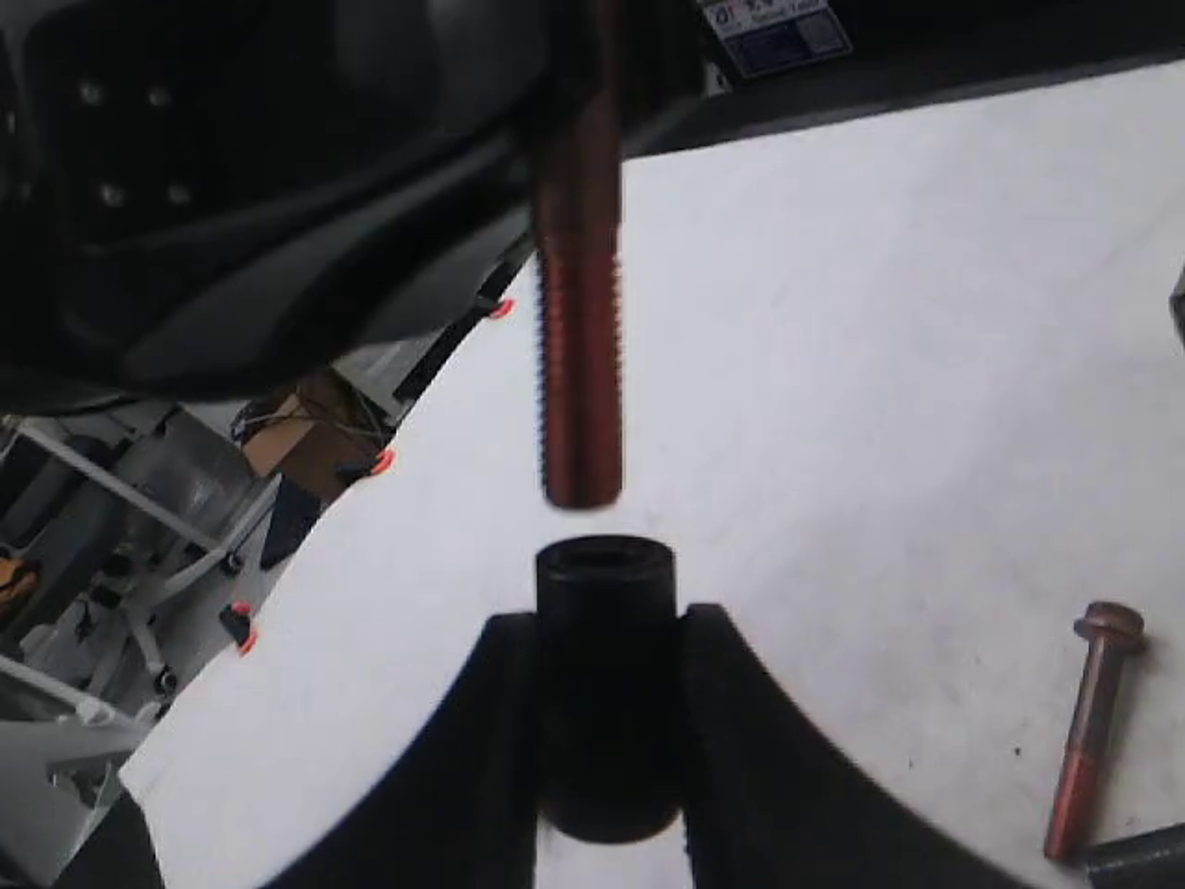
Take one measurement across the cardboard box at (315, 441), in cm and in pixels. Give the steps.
True size ≈ 26.7 cm
Edges: (283, 475), (355, 399)
Size in pixels = √((355 − 283)² + (475 − 399)²) = 105 px
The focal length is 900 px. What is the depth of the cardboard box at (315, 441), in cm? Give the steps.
Depth = focal length × true size ÷ size in pixels = 900 × 26.7 ÷ 105 = 228.9 cm
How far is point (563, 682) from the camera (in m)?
0.107
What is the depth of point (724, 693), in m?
0.092
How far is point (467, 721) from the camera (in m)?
0.089
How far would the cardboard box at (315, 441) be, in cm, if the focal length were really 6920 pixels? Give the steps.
Depth = focal length × true size ÷ size in pixels = 6920 × 26.7 ÷ 105 = 1759.7 cm
